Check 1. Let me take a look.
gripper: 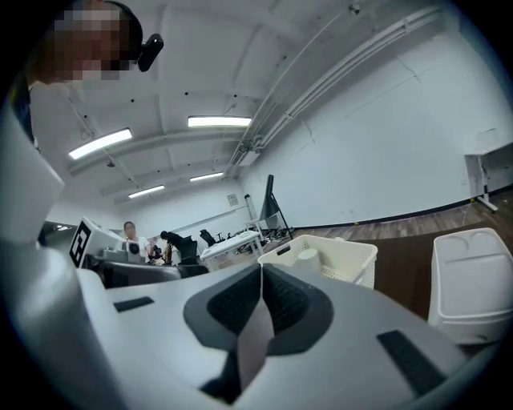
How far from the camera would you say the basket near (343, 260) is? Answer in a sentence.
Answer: Measured from the camera, the basket near (343, 260) is 0.34 m away.
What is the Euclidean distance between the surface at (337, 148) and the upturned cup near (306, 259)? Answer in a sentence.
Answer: Going straight from the surface at (337, 148) to the upturned cup near (306, 259) covers 2.59 m.
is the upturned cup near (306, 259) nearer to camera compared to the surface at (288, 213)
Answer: yes
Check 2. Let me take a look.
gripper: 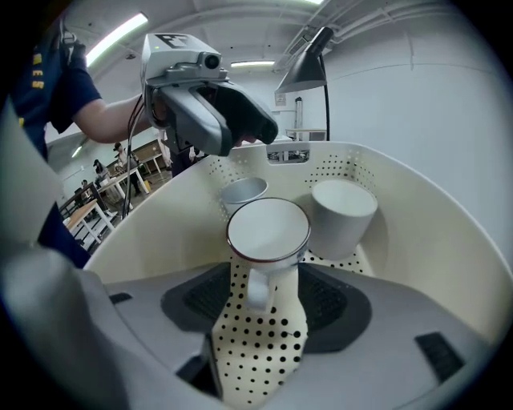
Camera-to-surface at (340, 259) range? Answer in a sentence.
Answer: The distance from the camera to the surface at (340, 259) is 0.15 m.
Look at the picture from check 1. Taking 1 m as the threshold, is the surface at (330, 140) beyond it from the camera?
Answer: yes
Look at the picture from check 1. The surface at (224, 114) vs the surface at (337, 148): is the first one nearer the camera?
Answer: no
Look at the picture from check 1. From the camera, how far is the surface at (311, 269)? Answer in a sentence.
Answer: The scene depth at the surface at (311, 269) is 0.42 m.
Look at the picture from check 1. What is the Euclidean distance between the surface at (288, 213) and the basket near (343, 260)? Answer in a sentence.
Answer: The distance of the surface at (288, 213) from the basket near (343, 260) is about 3.59 m.
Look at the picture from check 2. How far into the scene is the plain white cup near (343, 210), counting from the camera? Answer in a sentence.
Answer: The z-distance from the camera to the plain white cup near (343, 210) is 0.11 m.
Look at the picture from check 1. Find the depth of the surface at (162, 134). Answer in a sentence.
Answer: The camera's distance to the surface at (162, 134) comes out to 2.19 m.
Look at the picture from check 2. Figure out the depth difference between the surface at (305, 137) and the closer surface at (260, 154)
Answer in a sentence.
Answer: Compared with the surface at (260, 154), the surface at (305, 137) is farther from the lens by 3.76 m.
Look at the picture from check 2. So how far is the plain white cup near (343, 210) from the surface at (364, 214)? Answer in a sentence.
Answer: The distance separating the plain white cup near (343, 210) and the surface at (364, 214) is roughly 0.02 m.
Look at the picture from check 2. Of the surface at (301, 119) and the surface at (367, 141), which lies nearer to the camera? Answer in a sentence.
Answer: Looking at the surface at (301, 119) and the surface at (367, 141), what sits nearer the lens is the surface at (367, 141).
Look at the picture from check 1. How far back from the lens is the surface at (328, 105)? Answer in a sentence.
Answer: The surface at (328, 105) is at a depth of 1.93 m.
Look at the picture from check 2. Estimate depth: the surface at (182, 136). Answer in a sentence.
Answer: The range from the camera to the surface at (182, 136) is 0.08 m.
